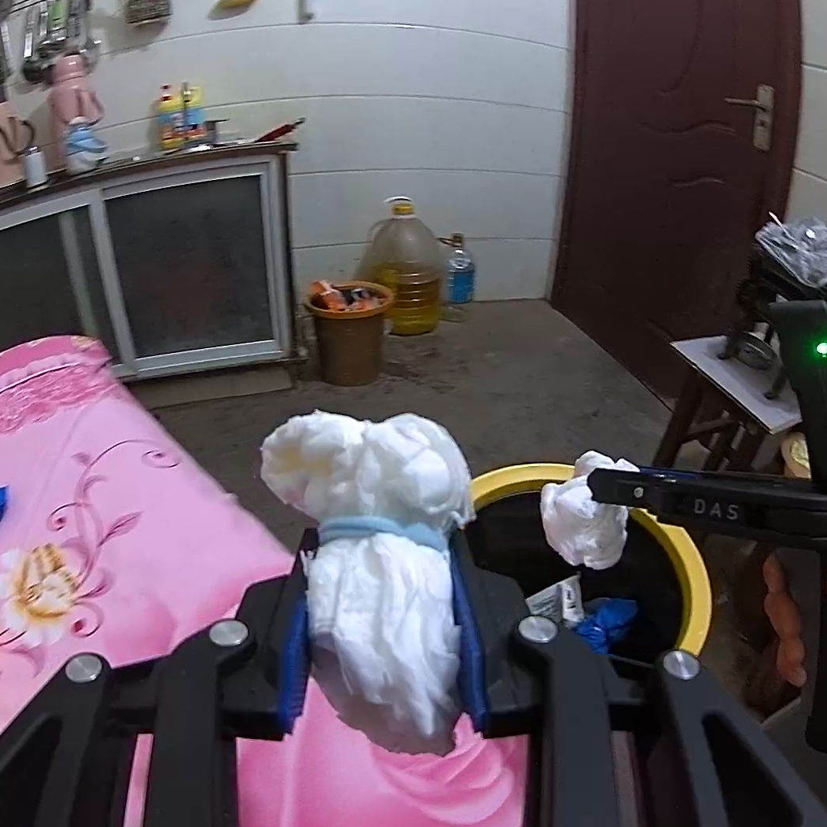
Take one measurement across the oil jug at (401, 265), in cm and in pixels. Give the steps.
Physical size ≈ 44.6 cm
Edge pixels: (377, 225), (437, 325)
Apparent size = √((437 − 377)² + (325 − 225)²) = 117 px
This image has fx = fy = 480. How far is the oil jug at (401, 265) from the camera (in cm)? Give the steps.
Depth = focal length × physical size ÷ apparent size = 480 × 44.6 ÷ 117 = 183.0 cm
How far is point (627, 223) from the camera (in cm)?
147.2
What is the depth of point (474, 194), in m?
1.782
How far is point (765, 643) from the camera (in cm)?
70.0
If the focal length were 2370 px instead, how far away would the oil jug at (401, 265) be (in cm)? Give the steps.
Depth = focal length × physical size ÷ apparent size = 2370 × 44.6 ÷ 117 = 903.4 cm
